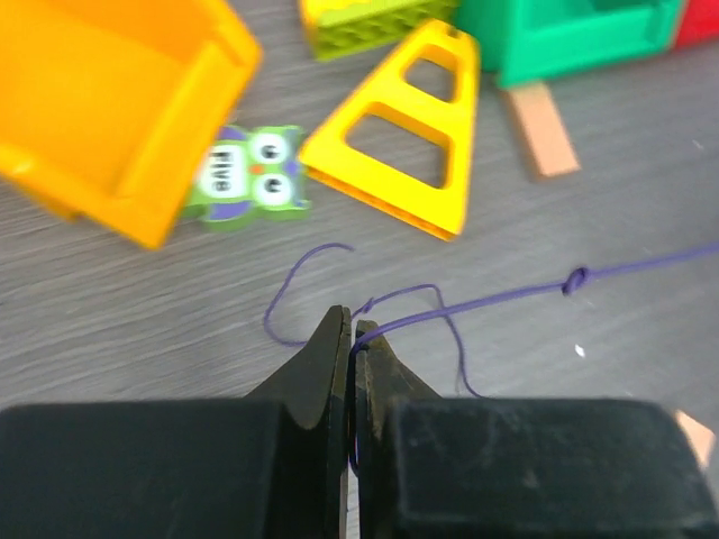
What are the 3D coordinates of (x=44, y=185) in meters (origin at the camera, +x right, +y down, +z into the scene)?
(-0.119, -0.032, 0.182)

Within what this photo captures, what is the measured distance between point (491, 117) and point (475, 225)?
73 mm

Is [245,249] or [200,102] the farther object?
[245,249]

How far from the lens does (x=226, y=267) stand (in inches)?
10.08

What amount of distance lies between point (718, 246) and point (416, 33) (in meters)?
0.24

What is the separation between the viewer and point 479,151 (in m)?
0.30

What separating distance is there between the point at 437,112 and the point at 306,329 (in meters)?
0.14

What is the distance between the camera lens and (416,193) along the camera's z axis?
0.872 feet

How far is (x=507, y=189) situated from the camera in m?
0.29

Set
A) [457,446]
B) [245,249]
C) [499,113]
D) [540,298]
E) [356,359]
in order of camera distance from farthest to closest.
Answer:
[499,113]
[540,298]
[245,249]
[356,359]
[457,446]

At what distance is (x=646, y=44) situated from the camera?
0.963 ft

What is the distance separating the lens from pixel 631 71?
0.33 metres

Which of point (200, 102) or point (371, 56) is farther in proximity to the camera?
point (371, 56)

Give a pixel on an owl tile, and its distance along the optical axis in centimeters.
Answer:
[247, 179], 24.9 centimeters

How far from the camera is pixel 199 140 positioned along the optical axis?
0.771 ft

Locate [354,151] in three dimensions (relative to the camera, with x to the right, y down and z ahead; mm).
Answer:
(-3, -65, 265)

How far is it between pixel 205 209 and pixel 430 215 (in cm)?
11.8

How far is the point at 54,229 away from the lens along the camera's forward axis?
24.6 cm
